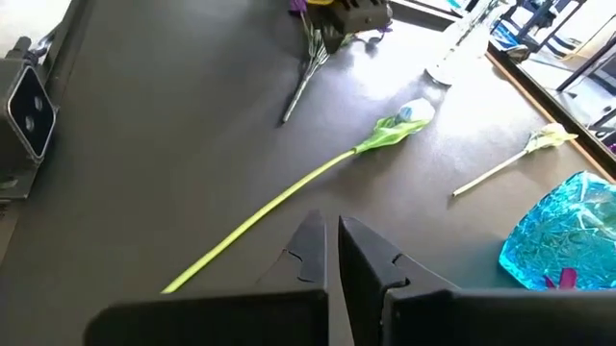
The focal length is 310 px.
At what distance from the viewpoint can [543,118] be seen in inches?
22.16

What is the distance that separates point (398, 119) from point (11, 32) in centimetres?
37.3

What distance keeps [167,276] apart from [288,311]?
174 mm

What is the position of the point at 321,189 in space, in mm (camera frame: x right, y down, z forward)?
(6, 13, 269)

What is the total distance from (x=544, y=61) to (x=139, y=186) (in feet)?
16.213

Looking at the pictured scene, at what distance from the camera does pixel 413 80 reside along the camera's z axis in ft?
1.547

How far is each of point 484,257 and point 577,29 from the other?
495.6cm

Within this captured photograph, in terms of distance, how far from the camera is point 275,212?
0.238m

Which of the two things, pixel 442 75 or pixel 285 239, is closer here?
pixel 285 239

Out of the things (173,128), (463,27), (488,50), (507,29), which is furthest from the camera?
(507,29)

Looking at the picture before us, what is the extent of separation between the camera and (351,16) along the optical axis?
283mm

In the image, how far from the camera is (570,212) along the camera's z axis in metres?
0.248

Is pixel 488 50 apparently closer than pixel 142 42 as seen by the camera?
No

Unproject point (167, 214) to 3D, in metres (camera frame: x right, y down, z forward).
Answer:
(-0.098, 0.027, 0.207)

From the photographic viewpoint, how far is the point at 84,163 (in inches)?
8.22

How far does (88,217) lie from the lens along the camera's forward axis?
18.8 centimetres

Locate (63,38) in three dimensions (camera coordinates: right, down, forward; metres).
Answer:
(-0.225, -0.121, 0.276)

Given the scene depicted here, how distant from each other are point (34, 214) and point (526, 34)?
4.614 m

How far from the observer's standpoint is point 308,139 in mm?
303

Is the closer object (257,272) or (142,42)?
(257,272)

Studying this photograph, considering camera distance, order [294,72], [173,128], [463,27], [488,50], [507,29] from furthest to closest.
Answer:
1. [507,29]
2. [488,50]
3. [463,27]
4. [294,72]
5. [173,128]

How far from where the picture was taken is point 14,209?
17.8cm

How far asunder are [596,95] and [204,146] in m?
4.898
